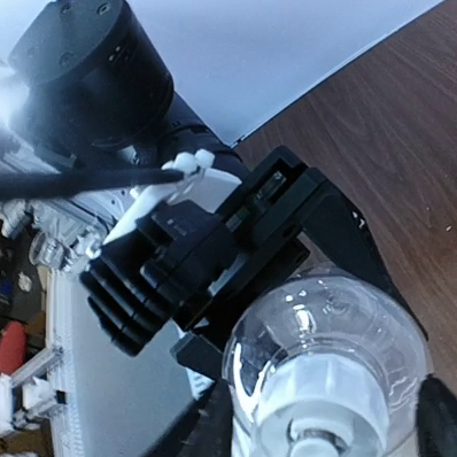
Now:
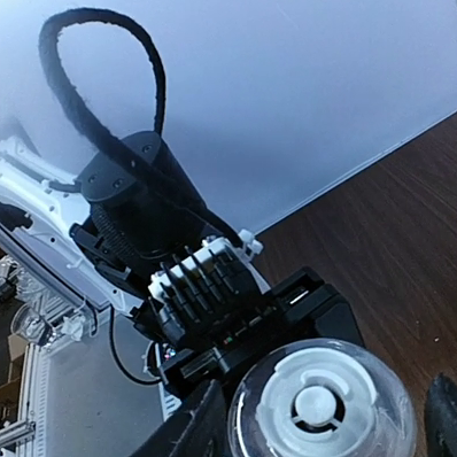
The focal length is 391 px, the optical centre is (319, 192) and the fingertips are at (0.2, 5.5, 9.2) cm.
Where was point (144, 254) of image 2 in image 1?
[96, 141]
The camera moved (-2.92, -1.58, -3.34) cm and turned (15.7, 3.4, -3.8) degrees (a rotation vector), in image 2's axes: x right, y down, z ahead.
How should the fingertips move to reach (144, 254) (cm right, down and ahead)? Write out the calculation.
Match in image 1: (96, 141)
Lens distortion: too large to triangulate
Depth ≈ 20.7 cm
Right of the camera ≈ -10.0 cm
Down from the camera ≈ 3.5 cm
From the fingertips = (right, down, depth) - fingertips = (-10.0, 3.5, 20.7) - (0.2, 5.5, 9.2) = (-10.2, -2.0, 11.5) cm
Between the fingers? no
